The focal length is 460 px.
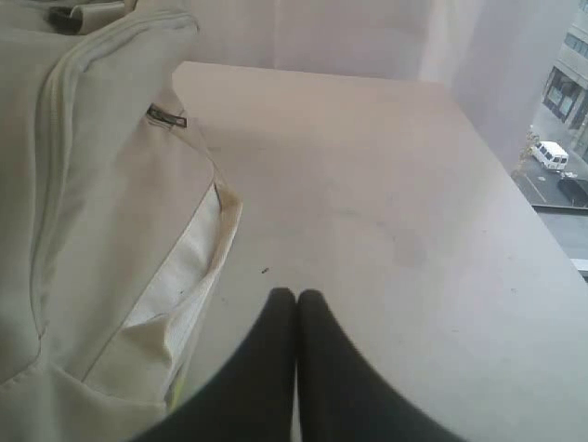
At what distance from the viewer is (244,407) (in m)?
0.069

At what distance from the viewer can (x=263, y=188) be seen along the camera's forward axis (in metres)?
0.448

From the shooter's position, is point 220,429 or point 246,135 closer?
point 220,429

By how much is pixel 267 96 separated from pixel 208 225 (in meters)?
0.316

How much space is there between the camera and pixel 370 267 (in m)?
0.374

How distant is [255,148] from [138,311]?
27.1cm

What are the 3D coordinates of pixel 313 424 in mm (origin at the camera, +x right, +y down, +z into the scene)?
(3, 29, 68)

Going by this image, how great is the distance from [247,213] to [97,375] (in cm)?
19.8

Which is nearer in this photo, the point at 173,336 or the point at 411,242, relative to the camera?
the point at 173,336

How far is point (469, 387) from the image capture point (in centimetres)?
29.6

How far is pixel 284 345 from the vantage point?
9.0 cm

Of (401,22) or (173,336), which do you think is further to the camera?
(401,22)

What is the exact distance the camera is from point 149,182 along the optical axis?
13.34 inches

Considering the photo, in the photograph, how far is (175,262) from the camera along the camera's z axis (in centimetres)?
31.7

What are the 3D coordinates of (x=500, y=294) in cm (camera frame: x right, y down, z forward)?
(16.2, 5.7, 36.5)

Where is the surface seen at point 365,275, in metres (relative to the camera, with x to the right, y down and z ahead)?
(0.057, 0.043, 0.366)

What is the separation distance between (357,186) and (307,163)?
0.206 ft

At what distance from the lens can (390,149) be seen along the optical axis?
540 millimetres

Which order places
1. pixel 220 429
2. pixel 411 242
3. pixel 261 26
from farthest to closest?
pixel 261 26 → pixel 411 242 → pixel 220 429

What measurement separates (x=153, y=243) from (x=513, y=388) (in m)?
0.252

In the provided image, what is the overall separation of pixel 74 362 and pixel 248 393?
0.208 m

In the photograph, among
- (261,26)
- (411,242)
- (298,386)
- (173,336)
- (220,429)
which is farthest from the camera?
(261,26)

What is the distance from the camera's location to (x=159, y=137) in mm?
368
